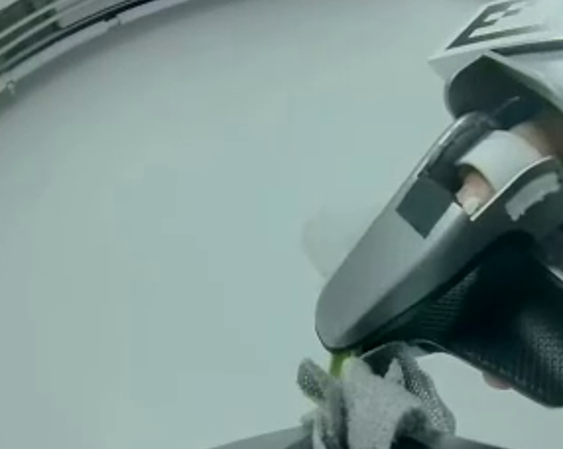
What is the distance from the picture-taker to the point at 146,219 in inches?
27.31

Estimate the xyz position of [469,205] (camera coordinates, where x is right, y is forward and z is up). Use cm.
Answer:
(6.8, 9.6, 0.9)

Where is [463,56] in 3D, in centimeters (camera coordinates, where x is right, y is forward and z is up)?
(7.7, 11.2, 8.0)

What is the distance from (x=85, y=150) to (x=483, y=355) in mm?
965

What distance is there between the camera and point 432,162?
10.9 centimetres

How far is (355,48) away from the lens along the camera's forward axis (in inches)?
46.24

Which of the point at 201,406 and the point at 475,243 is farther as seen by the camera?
the point at 201,406

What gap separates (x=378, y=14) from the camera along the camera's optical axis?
140.2 centimetres

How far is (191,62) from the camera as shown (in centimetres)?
100.4

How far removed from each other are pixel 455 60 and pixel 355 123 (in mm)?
863

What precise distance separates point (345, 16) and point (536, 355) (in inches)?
64.60

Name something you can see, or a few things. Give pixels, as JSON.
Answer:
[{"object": "grey mesh cloth", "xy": [361, 438]}]

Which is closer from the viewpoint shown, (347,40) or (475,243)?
(475,243)

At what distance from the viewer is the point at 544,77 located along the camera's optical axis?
7.8cm

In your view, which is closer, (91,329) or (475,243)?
(475,243)

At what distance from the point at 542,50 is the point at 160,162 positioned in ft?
2.669

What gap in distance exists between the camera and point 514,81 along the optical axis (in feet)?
0.309

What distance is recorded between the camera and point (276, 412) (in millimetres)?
497
